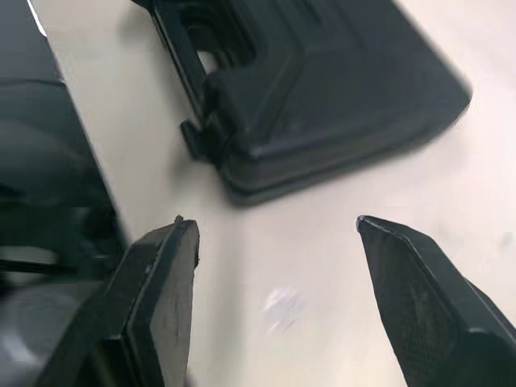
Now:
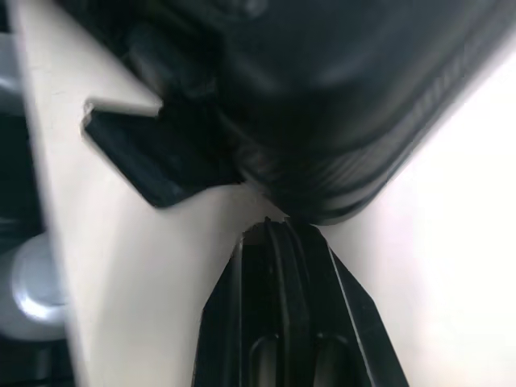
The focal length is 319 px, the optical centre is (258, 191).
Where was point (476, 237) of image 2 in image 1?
[339, 225]
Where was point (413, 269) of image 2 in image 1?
[316, 241]
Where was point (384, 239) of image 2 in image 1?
[302, 228]
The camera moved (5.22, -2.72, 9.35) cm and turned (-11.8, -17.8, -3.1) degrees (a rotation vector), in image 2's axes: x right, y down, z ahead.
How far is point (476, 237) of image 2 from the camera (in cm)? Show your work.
Match in image 1: (339, 225)
Lens distortion: small
With the camera's turn undone = (339, 225) rotated by (11.8, 17.8, 3.1) degrees = (457, 167)
Parallax in y = 167 - 237 = -70 px
Pixels from centre = 167 - 191 = -24 px
Depth = (focal length * move down - pixels from centre * move ahead) / parallax = (319 * (-2.72) - (-24) * 9.35) / (-70) = (-867.68 - (-224.4)) / (-70) = -643.28 / (-70) = 9.2 cm
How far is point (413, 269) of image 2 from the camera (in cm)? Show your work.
Match in image 1: (316, 241)
Lens distortion: small
With the camera's turn undone = (316, 241) rotated by (11.8, 17.8, 3.1) degrees = (426, 183)
Parallax in y = 183 - 269 = -86 px
Pixels from centre = 183 - 191 = -8 px
Depth = (focal length * move down - pixels from centre * move ahead) / parallax = (319 * (-2.72) - (-8) * 9.35) / (-86) = (-867.68 - (-74.8)) / (-86) = -792.88 / (-86) = 9.2 cm
